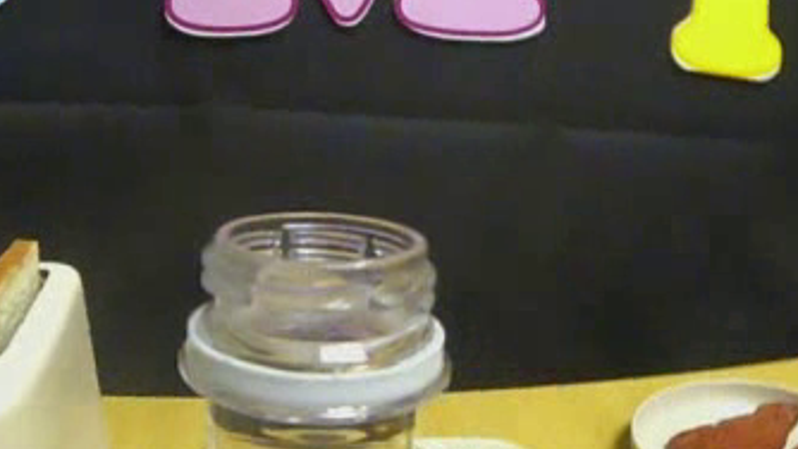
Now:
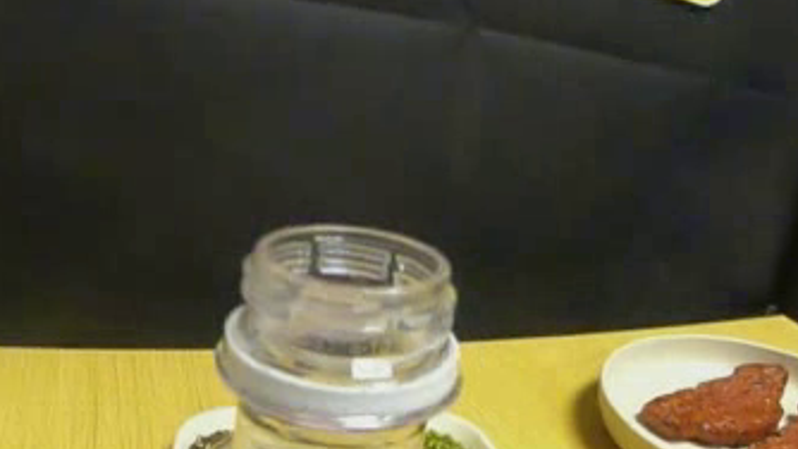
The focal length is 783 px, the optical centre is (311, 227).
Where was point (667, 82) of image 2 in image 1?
[733, 153]
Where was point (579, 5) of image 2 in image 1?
[646, 97]
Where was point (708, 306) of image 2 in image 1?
[784, 343]
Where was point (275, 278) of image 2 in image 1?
moved
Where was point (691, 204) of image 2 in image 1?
[761, 256]
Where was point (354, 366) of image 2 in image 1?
moved
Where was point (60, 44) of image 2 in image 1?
[223, 166]
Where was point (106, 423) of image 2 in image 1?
out of view
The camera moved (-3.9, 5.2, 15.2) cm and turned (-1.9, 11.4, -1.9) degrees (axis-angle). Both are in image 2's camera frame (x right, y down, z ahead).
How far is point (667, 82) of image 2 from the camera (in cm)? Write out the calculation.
Same point in image 1: (733, 153)
Lens distortion: too large to triangulate
Estimated depth: about 67.6 cm
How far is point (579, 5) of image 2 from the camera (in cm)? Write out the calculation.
Same point in image 1: (646, 97)
Lens distortion: too large to triangulate
Estimated depth: about 61.4 cm
